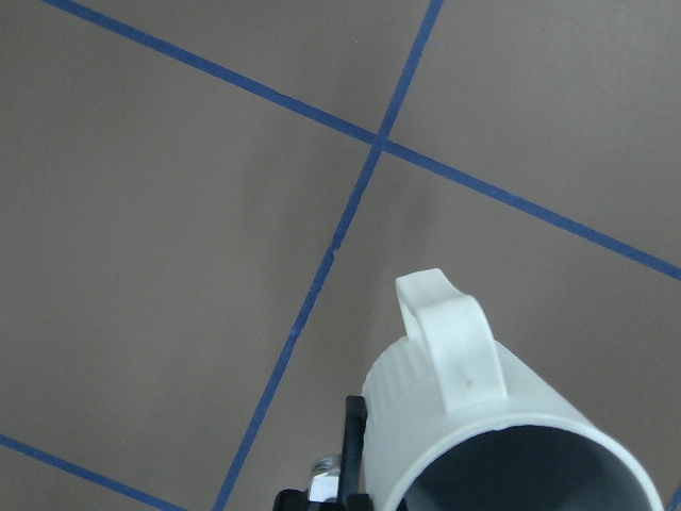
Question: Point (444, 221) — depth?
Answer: About 434 millimetres.

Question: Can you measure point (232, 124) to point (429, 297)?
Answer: Around 306 millimetres.

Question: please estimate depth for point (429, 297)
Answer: Maybe 177 millimetres.

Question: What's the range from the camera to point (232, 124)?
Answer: It's roughly 425 millimetres from the lens.

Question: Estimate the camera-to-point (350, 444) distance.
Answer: Looks like 197 millimetres.

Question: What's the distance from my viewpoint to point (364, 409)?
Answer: I'd estimate 196 millimetres.

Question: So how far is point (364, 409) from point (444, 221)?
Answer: Around 267 millimetres, point to point.

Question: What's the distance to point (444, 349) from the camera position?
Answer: Depth: 156 millimetres.

